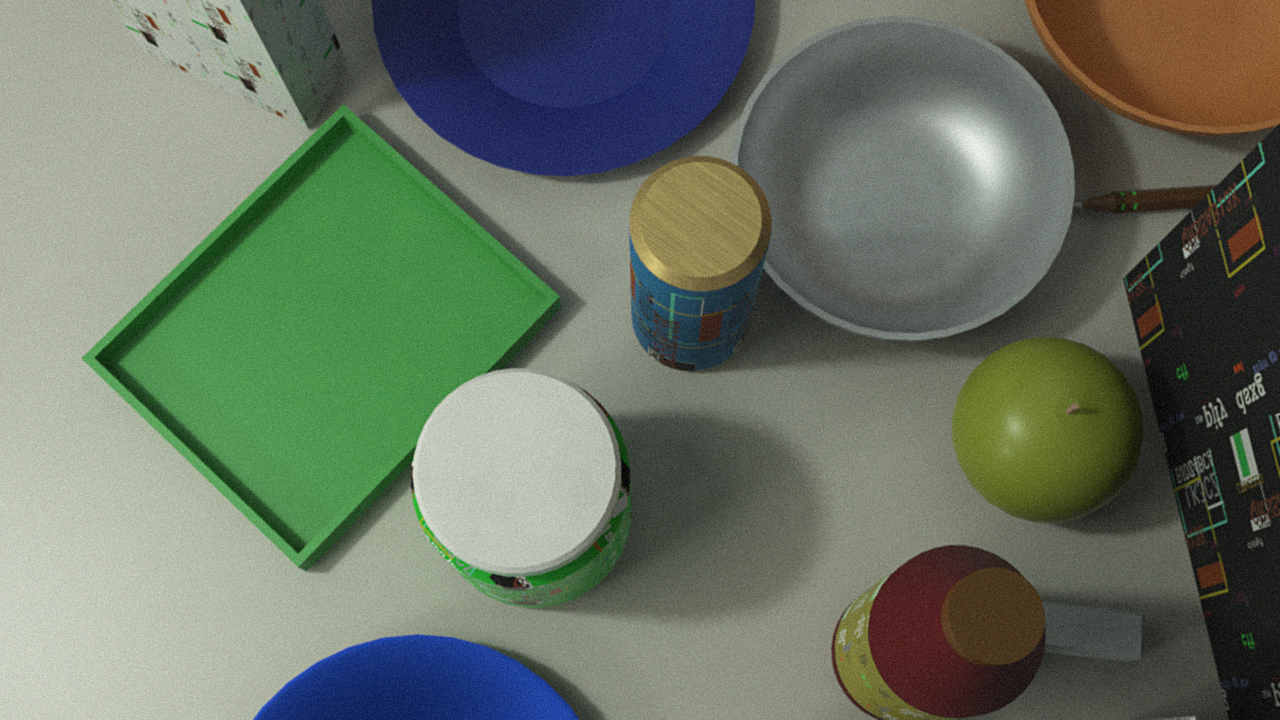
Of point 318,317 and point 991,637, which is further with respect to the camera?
point 318,317

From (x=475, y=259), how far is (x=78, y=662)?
245mm

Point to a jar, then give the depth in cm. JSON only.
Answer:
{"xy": [524, 487], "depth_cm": 58.1}

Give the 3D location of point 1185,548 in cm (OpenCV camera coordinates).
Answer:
(23.8, 8.2, 68.6)

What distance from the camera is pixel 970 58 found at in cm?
70.7

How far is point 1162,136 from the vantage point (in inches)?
28.86

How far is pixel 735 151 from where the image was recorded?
26.95 inches

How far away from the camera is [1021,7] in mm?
749

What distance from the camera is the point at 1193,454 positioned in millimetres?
662

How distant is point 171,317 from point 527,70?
0.650 feet

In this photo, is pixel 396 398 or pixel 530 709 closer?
pixel 530 709

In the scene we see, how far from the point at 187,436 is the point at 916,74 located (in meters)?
0.366

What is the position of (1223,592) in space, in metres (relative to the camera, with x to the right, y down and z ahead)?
(0.242, 0.096, 0.652)

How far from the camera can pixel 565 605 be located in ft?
2.233

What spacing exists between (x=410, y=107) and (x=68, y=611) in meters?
0.268

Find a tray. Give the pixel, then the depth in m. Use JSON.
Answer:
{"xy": [321, 334], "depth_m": 0.707}

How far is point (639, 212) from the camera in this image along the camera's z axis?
22.96 inches

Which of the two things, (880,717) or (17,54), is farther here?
(17,54)

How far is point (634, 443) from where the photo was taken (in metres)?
0.698
